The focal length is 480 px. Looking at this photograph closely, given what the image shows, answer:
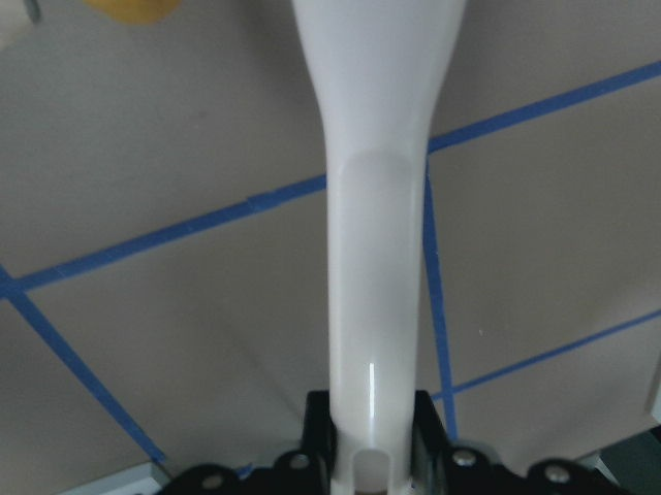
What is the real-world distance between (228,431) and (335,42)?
330mm

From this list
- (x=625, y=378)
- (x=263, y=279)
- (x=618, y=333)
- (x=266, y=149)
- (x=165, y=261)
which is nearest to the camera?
(x=266, y=149)

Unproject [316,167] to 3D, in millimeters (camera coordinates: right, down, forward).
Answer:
(-11, -42, 263)

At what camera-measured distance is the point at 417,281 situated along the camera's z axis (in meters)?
0.14

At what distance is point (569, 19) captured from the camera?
0.25 meters

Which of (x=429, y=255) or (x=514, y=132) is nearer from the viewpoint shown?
(x=514, y=132)

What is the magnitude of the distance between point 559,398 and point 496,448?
0.278ft

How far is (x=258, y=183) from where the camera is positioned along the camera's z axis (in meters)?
0.26

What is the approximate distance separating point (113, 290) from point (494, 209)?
0.785 ft

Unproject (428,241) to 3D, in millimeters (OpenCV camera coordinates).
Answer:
(60, -2, 311)

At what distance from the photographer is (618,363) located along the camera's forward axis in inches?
18.25

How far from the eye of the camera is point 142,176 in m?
0.24

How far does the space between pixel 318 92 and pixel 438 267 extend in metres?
0.22

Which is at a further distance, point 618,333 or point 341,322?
point 618,333

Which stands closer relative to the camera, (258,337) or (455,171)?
(455,171)

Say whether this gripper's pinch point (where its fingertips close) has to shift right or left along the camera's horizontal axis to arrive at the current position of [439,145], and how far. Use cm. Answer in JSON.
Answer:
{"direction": "right", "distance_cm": 4.8}

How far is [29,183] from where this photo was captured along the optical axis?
8.99 inches

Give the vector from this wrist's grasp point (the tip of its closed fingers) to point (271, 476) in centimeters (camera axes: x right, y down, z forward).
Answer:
(-2.6, -0.7, -5.2)

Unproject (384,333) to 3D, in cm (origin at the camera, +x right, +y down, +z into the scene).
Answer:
(1.3, 2.5, 13.3)

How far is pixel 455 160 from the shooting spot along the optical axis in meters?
0.28

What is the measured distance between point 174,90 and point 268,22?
5.4cm

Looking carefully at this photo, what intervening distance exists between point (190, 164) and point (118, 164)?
34 millimetres

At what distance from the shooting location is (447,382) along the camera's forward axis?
0.41 m

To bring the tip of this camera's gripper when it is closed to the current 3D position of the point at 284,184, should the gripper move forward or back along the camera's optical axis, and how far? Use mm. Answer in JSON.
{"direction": "forward", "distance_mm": 104}

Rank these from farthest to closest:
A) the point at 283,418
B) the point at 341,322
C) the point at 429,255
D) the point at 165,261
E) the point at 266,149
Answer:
the point at 283,418 → the point at 429,255 → the point at 165,261 → the point at 266,149 → the point at 341,322

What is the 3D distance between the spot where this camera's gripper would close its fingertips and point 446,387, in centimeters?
27.2

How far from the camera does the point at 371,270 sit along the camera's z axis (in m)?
0.13
